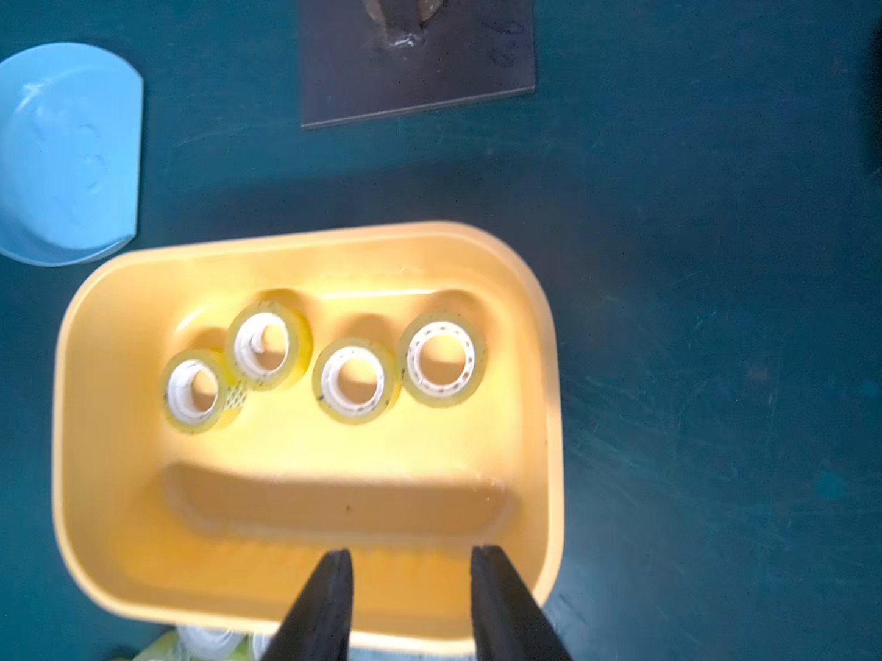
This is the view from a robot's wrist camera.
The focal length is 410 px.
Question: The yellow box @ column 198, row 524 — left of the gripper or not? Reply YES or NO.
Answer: YES

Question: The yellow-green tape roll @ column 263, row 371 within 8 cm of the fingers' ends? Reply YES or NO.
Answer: NO

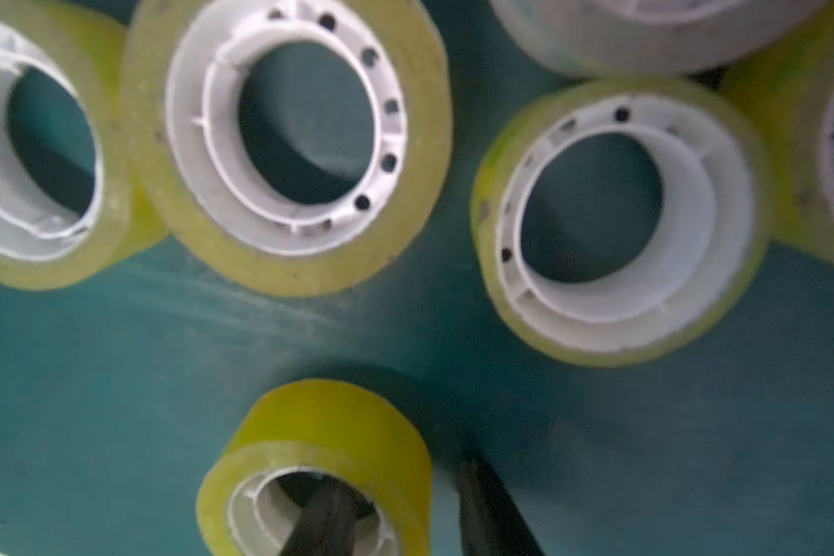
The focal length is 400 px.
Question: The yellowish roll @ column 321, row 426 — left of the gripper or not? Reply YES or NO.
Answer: YES

